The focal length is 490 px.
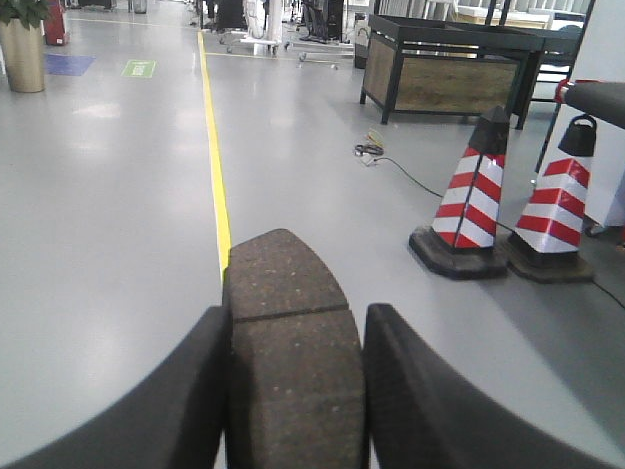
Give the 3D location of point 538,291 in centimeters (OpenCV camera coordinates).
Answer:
(92.7, 23.3, 207.0)

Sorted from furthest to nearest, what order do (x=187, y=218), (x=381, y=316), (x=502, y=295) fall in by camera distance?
(x=187, y=218)
(x=502, y=295)
(x=381, y=316)

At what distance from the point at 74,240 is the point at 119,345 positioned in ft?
2.274

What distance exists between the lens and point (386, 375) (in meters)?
0.106

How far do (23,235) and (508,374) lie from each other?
6.210ft

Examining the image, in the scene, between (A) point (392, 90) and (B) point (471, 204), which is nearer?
(B) point (471, 204)

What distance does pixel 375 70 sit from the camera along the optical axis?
4168 mm

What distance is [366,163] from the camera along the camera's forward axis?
3.160m

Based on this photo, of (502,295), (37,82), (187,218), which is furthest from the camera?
(37,82)

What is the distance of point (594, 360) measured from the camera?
1727mm

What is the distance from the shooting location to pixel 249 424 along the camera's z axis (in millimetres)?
115

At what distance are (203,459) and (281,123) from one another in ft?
12.319

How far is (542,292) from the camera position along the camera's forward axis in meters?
2.065

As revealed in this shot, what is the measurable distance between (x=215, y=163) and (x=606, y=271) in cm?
207.9

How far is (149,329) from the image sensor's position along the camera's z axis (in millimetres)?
1589

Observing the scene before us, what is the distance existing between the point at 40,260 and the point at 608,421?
6.504ft

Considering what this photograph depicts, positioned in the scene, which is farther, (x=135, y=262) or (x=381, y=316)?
(x=135, y=262)

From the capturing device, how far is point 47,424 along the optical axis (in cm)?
125.2

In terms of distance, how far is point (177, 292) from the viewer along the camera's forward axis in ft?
5.822

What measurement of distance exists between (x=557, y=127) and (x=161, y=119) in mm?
2562

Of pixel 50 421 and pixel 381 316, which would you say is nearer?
pixel 381 316

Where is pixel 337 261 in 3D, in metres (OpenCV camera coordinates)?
(0.105, 0.114, 2.087)

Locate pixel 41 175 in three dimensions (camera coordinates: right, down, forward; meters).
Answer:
(-1.391, -0.303, 2.500)
